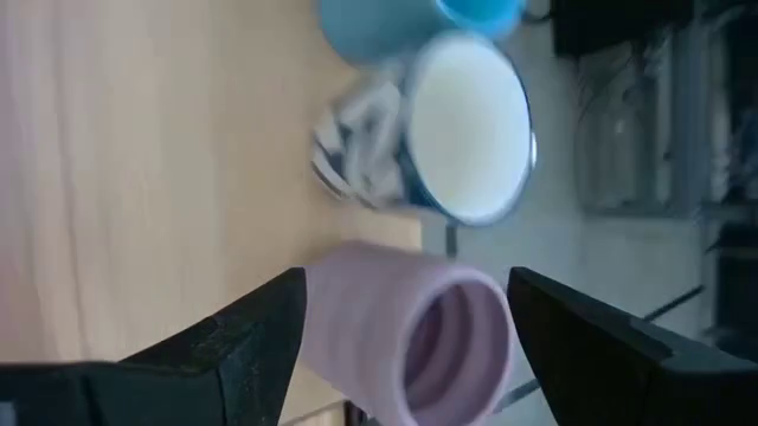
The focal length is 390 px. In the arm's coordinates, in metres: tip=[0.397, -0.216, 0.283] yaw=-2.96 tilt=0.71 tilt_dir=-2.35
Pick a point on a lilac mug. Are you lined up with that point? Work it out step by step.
Lilac mug: at (403, 331)
Spot straight below the gripper: (256, 250)
Offset right in the image ≈ 0.029 m
Offset up in the image ≈ -0.029 m
Image right, in the arm's axes = (cos(yaw), sin(yaw)) = (cos(-2.96), sin(-2.96)) = (-0.984, -0.181)
Image up, in the arm's axes = (-sin(yaw), cos(yaw)) = (0.181, -0.984)
Move = offset right · image right + offset up · image up = 0.029 · (-0.984, -0.181) + (-0.029) · (0.181, -0.984) = (-0.034, 0.023) m
Target = tip + move = (0.397, -0.216) + (-0.034, 0.023) = (0.363, -0.193) m
Length of the move = √((-0.034)² + 0.023²) = 0.041 m
Lined up (within 0.02 m)? 0.041 ≥ 0.02, so no
